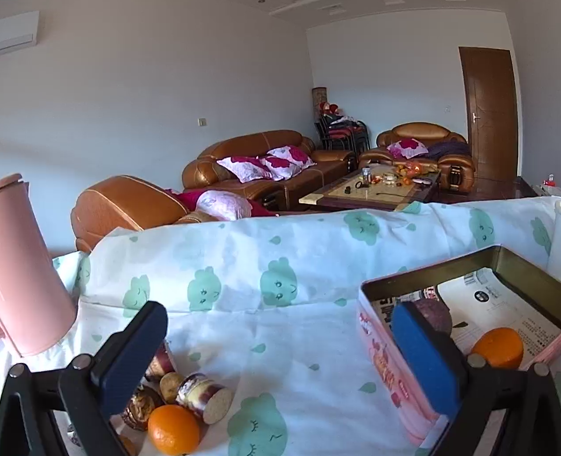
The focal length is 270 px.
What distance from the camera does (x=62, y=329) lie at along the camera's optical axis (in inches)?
9.82

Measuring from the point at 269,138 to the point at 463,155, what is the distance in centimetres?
247.1

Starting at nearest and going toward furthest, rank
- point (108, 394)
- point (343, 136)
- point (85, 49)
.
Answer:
point (108, 394) → point (85, 49) → point (343, 136)

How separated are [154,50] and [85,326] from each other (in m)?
2.80

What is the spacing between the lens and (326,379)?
0.19 metres

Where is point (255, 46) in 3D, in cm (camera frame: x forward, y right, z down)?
(312.8, -33.9, -251.4)

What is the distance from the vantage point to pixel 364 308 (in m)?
0.21

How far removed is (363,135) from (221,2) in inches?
114.51

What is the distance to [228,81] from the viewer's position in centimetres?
288.8

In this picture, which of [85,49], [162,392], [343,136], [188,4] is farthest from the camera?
[343,136]

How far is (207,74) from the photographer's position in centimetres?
263.1

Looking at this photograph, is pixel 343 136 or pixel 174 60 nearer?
pixel 174 60

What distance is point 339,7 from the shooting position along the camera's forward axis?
9.995 feet

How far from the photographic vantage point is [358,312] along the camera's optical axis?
22.7 cm

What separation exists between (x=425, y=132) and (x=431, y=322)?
3944 millimetres

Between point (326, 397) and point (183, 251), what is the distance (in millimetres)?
254

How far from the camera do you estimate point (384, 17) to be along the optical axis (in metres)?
3.16

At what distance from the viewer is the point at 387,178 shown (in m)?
1.96

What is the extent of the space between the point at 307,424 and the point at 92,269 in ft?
1.16

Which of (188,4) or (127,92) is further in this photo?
(188,4)

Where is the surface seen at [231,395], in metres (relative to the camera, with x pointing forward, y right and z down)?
(0.184, -0.039, 0.134)

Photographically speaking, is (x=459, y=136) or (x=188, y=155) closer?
(x=188, y=155)

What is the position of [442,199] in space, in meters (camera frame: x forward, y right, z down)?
(2.683, 1.846, -0.325)
